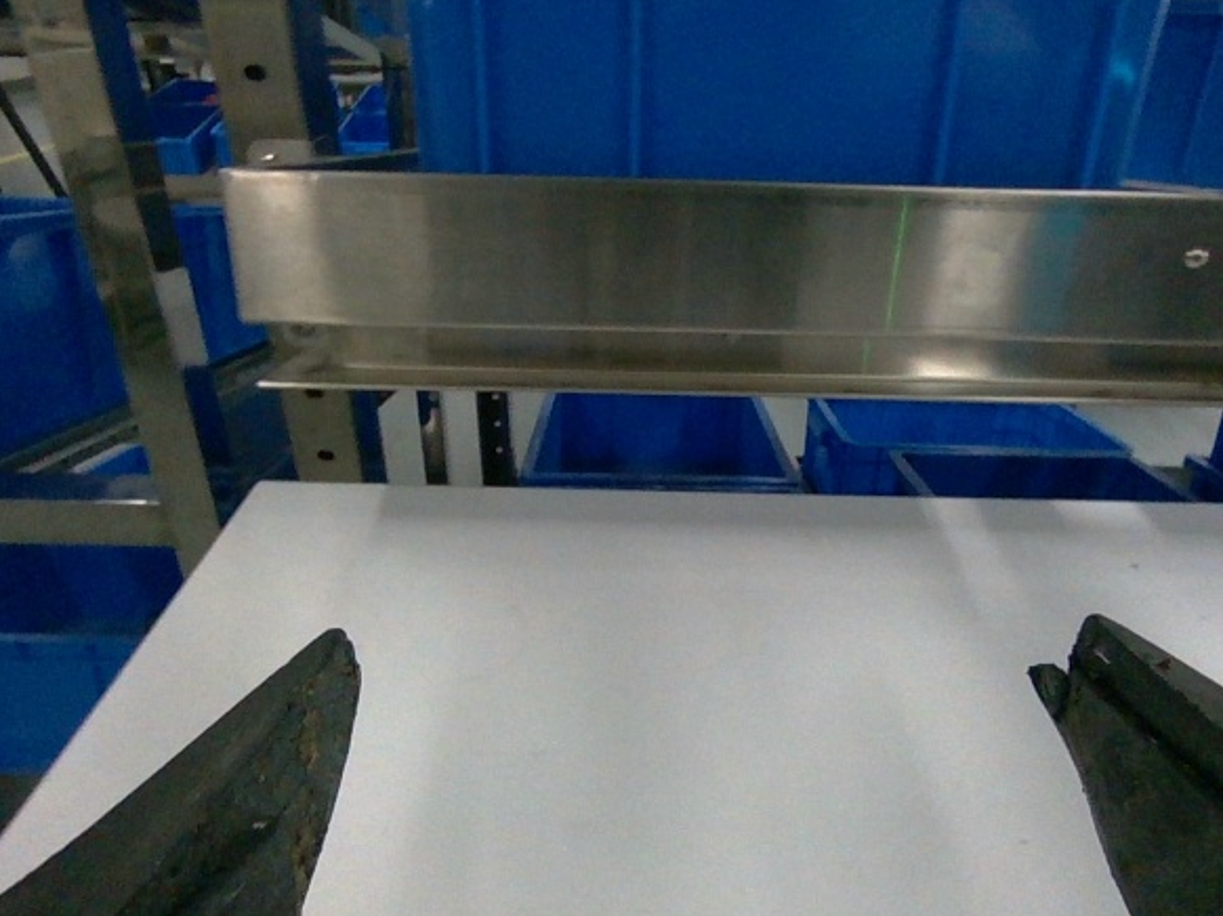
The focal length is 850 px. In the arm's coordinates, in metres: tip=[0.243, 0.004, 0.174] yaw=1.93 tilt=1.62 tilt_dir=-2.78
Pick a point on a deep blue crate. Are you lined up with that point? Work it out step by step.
Deep blue crate: pixel (971, 66)
Spot straight below the gripper: below the picture
Gap right in the picture ~ 0.136 m
Gap up in the picture ~ 0.327 m
Picture right, in the arm's axes = (cos(yaw), sin(yaw)) = (cos(1.93), sin(1.93)) = (-0.352, 0.936)
Picture up, in the arm's axes = (-sin(yaw), cos(yaw)) = (-0.936, -0.352)
Move = gap right * picture right + gap up * picture up = 0.136 * (-0.352, 0.936) + 0.327 * (-0.936, -0.352) = (-0.354, 0.012) m
Target = tip + move = (0.243, 0.004) + (-0.354, 0.012) = (-0.111, 0.016) m
Length of the move = sqrt((-0.354)**2 + 0.012**2) = 0.354 m
Lined up (within 0.02 m)? 0.354 >= 0.02, so no
